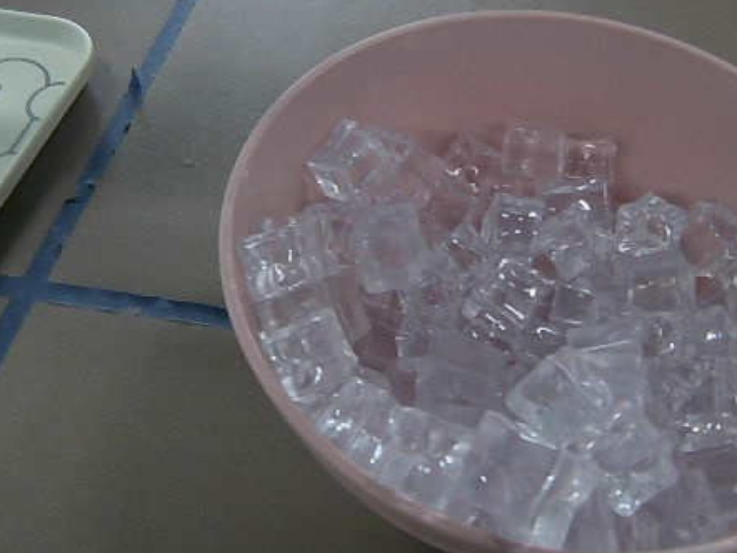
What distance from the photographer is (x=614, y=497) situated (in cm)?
20.2

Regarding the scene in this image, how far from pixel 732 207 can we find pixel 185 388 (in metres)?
0.216

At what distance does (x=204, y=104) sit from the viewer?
39.5 cm

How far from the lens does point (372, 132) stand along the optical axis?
0.276 meters

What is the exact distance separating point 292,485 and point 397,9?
0.285m

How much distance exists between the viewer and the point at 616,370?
0.751ft

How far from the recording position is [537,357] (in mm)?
243

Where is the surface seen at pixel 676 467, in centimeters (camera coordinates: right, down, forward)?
(8.7, 5.4, 21.7)

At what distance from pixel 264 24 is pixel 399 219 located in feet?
0.715

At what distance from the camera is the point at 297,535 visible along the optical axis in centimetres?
26.9

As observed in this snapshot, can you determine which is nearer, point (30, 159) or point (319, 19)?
point (30, 159)

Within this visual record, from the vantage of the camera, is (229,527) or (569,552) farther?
(229,527)

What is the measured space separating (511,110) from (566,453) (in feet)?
0.474

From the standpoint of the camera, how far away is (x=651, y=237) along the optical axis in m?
0.264

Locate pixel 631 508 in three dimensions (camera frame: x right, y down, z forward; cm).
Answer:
(6.8, 6.1, 20.1)

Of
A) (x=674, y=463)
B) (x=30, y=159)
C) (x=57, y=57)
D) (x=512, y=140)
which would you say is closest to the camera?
(x=674, y=463)

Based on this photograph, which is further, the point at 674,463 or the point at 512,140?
the point at 512,140

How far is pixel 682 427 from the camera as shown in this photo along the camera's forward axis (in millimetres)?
226

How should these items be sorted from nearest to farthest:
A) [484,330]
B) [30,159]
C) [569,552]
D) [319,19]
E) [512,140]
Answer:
[569,552] → [484,330] → [512,140] → [30,159] → [319,19]

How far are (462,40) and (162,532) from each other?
0.659 feet

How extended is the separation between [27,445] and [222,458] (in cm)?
7.0

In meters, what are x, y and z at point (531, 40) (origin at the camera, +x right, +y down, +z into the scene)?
(0.061, -0.088, 0.284)

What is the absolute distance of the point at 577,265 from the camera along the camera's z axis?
0.257m
